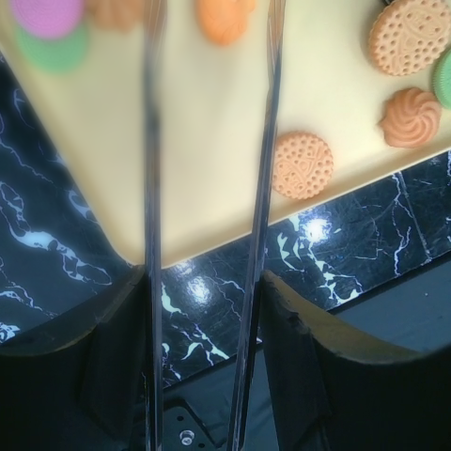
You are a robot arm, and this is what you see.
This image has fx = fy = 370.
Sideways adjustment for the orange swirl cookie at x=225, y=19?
right by 1.1 centimetres
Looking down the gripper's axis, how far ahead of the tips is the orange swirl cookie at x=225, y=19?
16.0 centimetres
